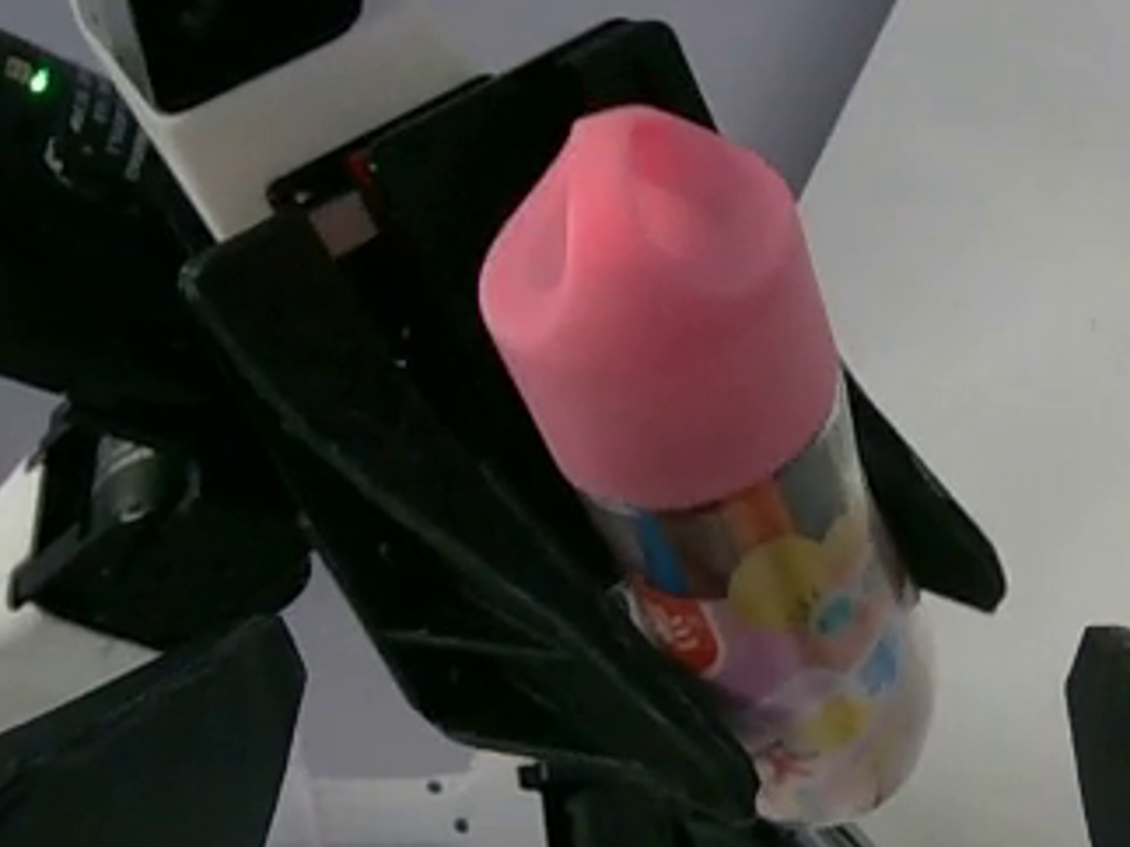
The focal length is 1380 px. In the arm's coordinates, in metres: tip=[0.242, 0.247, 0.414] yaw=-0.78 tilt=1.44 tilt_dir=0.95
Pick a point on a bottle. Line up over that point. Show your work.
Bottle: pixel (655, 320)
Where the gripper would land: right of the image
Error right in the image ≈ 0.002 m
Error up in the image ≈ 0.040 m
Image right, in the arm's axes = (cos(yaw), sin(yaw)) = (cos(-0.78), sin(-0.78)) = (0.711, -0.703)
Image up, in the arm's axes = (-sin(yaw), cos(yaw)) = (0.703, 0.711)
Move = error right * image right + error up * image up = 0.002 * (0.711, -0.703) + 0.040 * (0.703, 0.711) = (0.030, 0.027) m
Target = tip + move = (0.242, 0.247) + (0.030, 0.027) = (0.272, 0.274) m
Length of the move = sqrt(0.030^2 + 0.027^2) = 0.040 m
Lined up before moving (within 0.02 m)? 0.040 >= 0.02, so no
